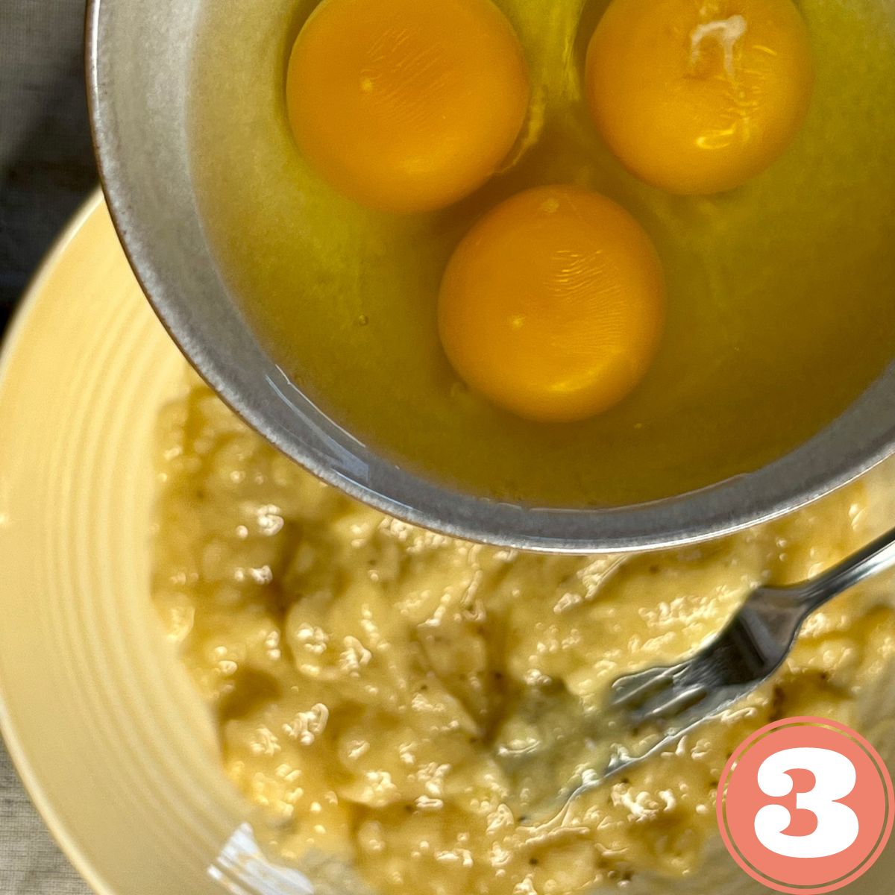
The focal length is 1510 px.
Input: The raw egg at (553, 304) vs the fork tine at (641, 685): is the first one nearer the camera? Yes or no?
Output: Yes
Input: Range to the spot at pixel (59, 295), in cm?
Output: About 28.7 cm from the camera.
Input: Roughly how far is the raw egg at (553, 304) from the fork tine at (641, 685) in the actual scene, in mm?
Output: They're about 86 mm apart.
